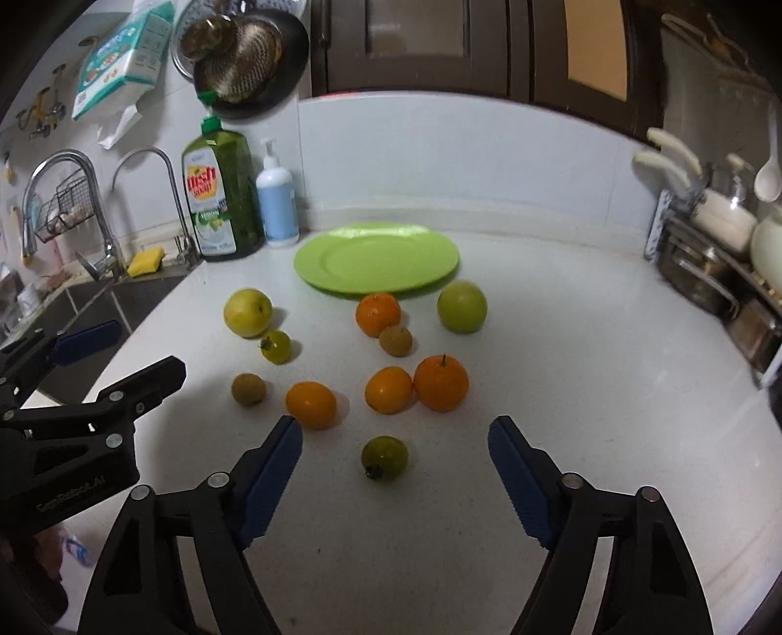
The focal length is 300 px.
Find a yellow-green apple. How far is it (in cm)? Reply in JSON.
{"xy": [248, 313], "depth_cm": 26.1}
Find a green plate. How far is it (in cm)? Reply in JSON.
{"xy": [377, 259], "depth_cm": 40.5}
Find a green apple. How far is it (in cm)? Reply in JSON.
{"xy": [462, 306], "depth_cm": 26.8}
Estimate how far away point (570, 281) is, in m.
0.378
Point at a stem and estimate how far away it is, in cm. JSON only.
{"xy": [444, 360], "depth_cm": 20.4}
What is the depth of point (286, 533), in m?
0.144
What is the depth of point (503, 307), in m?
0.325
